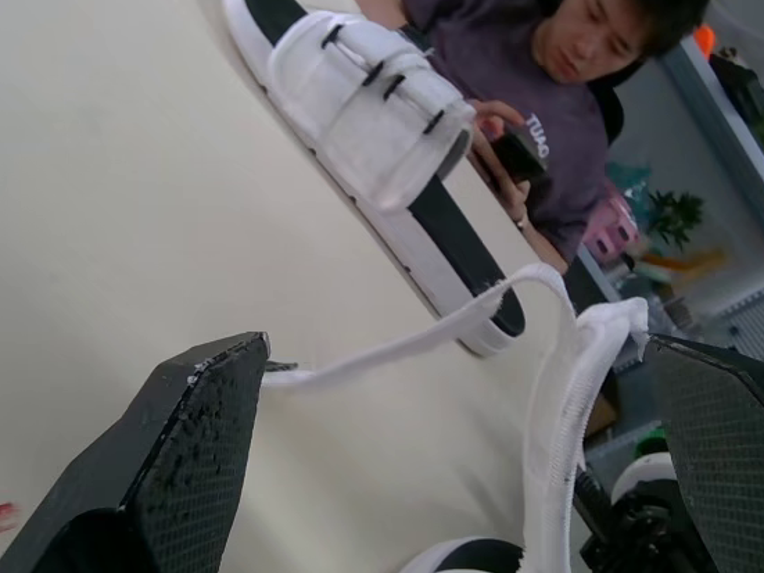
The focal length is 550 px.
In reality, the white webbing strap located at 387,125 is 4 in wide.
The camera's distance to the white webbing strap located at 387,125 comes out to 11 in.
